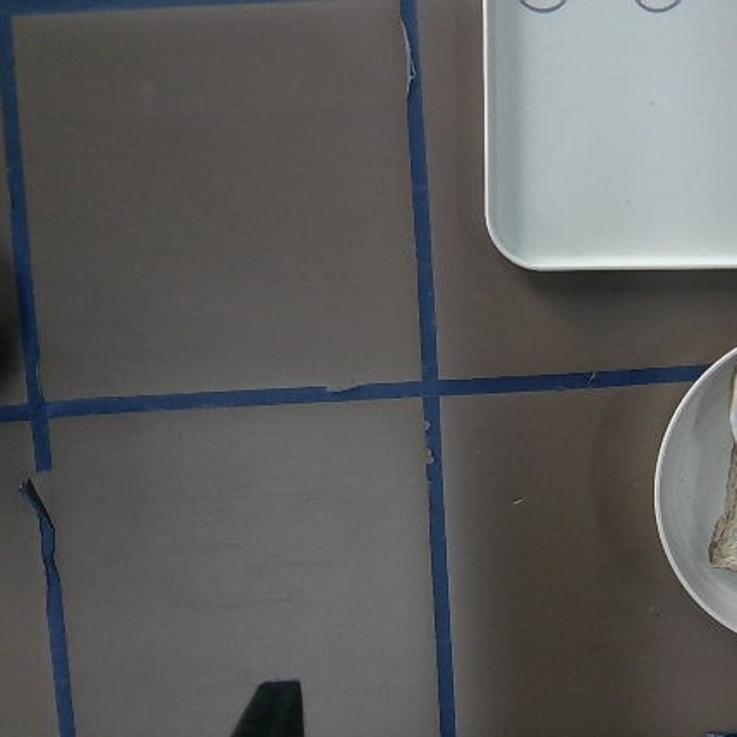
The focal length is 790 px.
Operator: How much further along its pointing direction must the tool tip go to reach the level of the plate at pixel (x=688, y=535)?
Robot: 329 millimeters
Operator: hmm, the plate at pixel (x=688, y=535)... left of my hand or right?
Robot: Right
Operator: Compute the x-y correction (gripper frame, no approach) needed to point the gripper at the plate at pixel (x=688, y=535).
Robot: Right 118 millimeters, then down 52 millimeters
